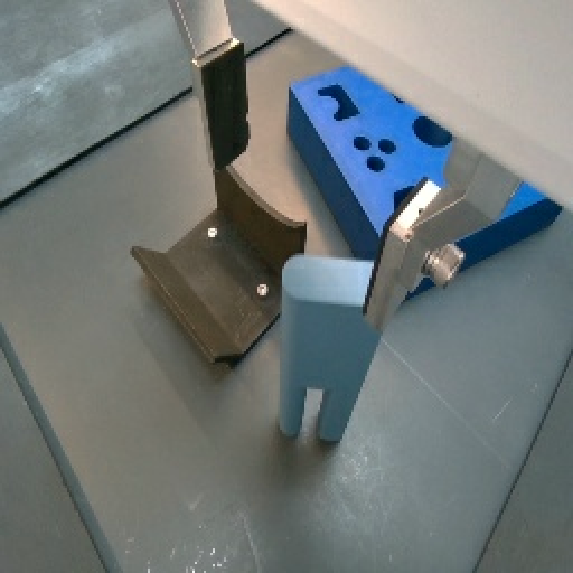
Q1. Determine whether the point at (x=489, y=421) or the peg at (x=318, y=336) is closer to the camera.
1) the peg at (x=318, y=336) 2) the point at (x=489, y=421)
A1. 1) the peg at (x=318, y=336)

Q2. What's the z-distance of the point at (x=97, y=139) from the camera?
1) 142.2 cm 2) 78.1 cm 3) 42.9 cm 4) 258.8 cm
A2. 3) 42.9 cm

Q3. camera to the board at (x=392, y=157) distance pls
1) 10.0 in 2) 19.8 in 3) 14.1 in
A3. 3) 14.1 in

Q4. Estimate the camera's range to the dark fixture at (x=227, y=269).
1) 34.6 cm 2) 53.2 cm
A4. 1) 34.6 cm

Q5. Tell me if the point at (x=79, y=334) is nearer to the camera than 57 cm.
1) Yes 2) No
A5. 1) Yes

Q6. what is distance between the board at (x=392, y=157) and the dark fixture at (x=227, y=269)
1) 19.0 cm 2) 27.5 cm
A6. 1) 19.0 cm

